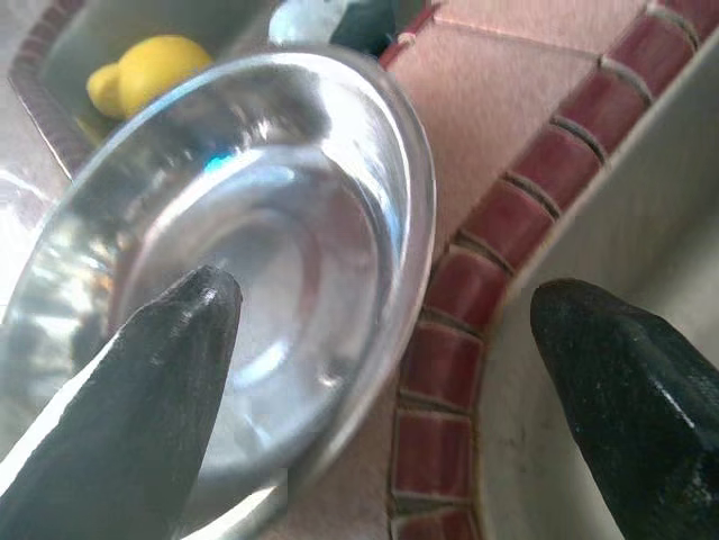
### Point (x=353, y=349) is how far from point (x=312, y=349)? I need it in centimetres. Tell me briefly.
Just about 1.4 centimetres.

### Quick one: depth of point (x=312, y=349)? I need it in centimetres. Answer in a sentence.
It's roughly 12.4 centimetres from the lens.

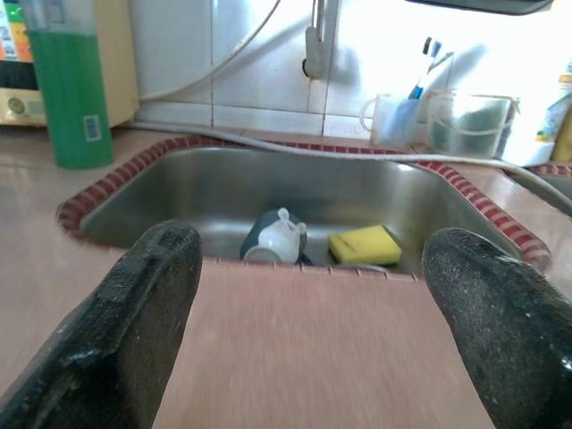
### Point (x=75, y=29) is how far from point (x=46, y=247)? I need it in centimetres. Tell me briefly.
Just about 22.1 centimetres.

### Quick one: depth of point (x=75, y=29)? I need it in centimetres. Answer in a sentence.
It's roughly 34.2 centimetres from the lens.

